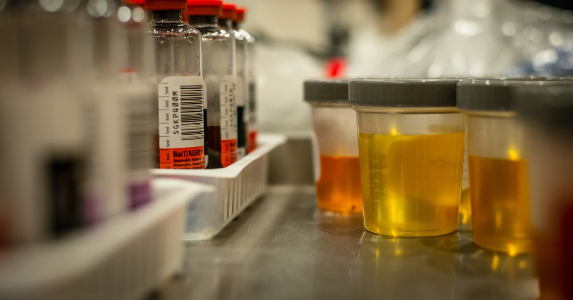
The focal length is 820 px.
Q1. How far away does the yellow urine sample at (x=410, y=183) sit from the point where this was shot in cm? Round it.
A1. About 52 cm from the camera.

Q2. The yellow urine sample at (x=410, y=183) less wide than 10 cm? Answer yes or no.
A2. yes

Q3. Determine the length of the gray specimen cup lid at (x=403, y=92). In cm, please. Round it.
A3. around 6 cm

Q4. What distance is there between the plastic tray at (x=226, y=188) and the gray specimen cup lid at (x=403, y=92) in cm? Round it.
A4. About 14 cm apart.

